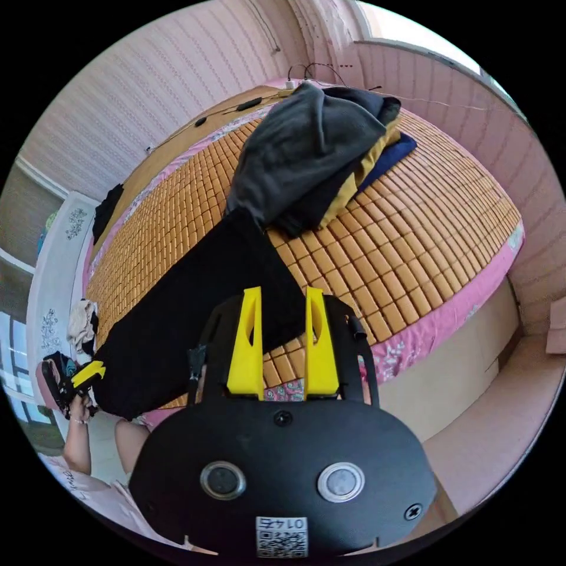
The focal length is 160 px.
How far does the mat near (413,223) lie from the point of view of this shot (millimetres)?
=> 217
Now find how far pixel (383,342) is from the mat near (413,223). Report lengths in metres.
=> 0.203
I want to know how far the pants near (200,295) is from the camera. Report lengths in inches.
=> 11.3
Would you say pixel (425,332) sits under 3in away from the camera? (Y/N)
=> N
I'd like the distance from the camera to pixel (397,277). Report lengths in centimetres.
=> 21.1
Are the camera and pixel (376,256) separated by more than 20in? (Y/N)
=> N
